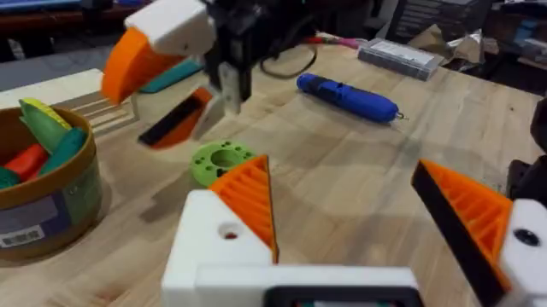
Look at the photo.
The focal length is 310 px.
Operator: Before I do anything, I need to know how wide the screwdriver near (346, 95) is. Use mm.
Robot: 43 mm
Operator: Longest side of the screwdriver near (346, 95) — how long (mm)?
Robot: 225 mm
Operator: How do the screwdriver near (346, 95) and the bucket near (51, 200) compare, which is closer to the camera?
Robot: The bucket
